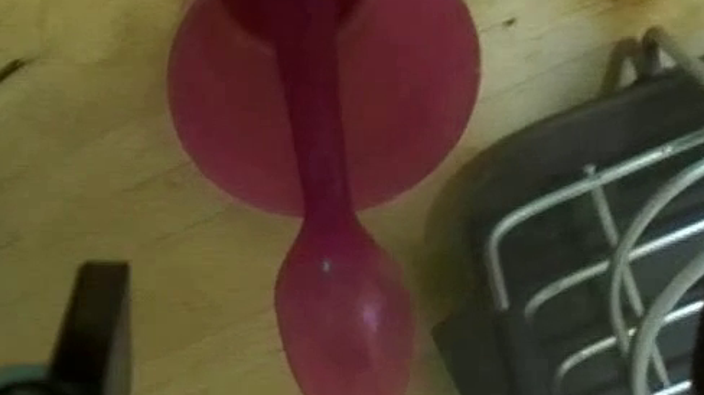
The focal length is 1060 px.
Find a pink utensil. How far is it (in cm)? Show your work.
Position in the image: (326, 36)
Edges: (174, 121), (419, 181)
Apparent span = sqrt((419 - 174)^2 + (181 - 121)^2) = 252 px
Physical span: about 6.5 cm
Depth = focal length * physical span / apparent span = 1060 * 6.5 / 252 = 27.3 cm
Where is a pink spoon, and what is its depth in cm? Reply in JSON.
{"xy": [339, 291], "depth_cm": 25.3}
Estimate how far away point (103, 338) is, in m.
0.132
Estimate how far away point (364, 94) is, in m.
0.289
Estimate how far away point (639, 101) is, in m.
0.316
